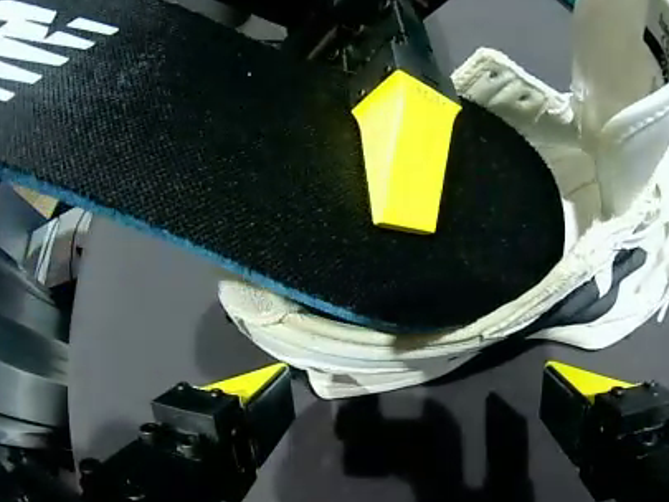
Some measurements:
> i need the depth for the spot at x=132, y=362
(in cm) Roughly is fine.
23 cm.
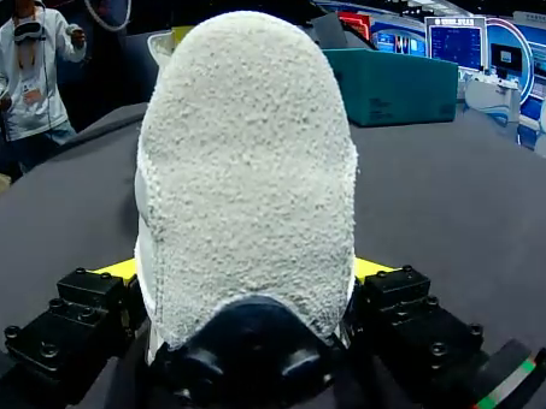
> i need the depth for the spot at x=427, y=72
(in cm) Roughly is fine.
40 cm.
